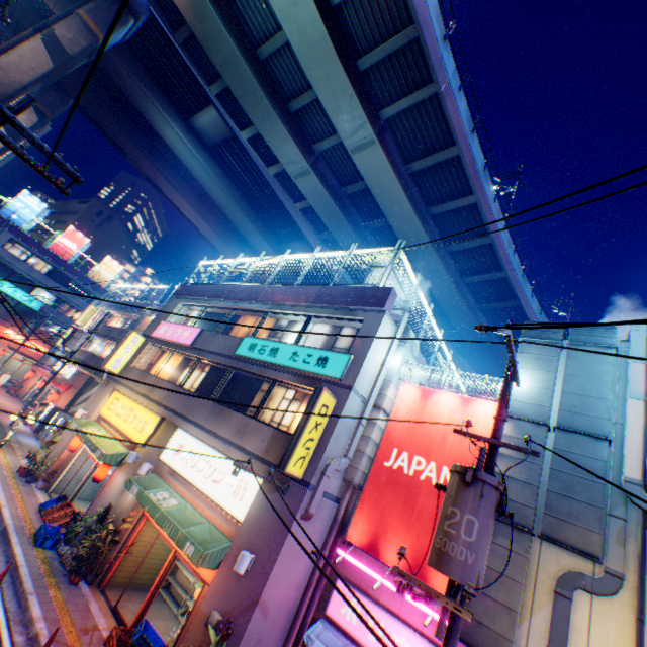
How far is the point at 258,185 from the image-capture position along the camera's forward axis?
30.3 meters

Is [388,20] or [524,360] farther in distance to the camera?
[388,20]

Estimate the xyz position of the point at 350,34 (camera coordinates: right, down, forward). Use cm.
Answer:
(134, -1443, 1617)

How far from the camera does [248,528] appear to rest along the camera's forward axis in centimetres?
896

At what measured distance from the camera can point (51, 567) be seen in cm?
1043

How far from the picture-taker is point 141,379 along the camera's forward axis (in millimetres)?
16938

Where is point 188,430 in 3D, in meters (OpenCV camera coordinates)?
(-5.28, 4.18, 12.66)

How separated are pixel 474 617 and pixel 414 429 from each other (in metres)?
4.31

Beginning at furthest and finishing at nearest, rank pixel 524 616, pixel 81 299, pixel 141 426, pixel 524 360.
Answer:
pixel 81 299 > pixel 141 426 > pixel 524 360 > pixel 524 616

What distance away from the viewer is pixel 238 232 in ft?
125

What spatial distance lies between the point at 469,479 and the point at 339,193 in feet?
74.2

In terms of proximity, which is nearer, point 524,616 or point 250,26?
point 524,616

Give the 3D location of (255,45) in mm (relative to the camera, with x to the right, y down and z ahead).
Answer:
(-3896, -15843, 18469)

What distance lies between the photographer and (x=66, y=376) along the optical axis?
30.3m

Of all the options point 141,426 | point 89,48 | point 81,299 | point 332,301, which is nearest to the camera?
point 332,301

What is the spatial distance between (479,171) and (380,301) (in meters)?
14.5

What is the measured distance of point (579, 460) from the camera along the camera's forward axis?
292 inches

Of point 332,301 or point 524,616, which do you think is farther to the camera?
point 332,301

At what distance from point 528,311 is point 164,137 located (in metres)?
34.4

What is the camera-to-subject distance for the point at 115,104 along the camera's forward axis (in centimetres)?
2889

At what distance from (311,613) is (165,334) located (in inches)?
584

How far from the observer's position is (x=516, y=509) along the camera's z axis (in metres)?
7.46

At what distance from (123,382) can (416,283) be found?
636 inches
